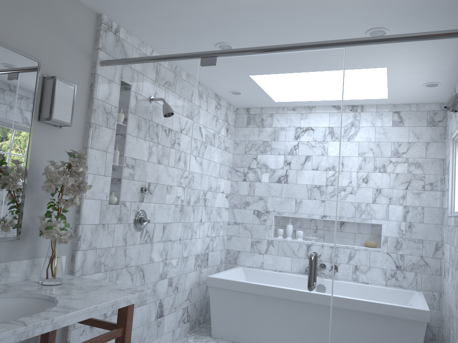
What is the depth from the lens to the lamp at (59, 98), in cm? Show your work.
Opposite edges: (59, 77), (53, 125)
True span parallel to the image plane ≈ 27.6 cm
Span in pixels = √((59 - 53)² + (125 - 77)²) = 48 px
Focal length ≈ 400 px
Depth = focal length · true span / span in pixels = 400 · 27.6 / 48 = 230.0 cm
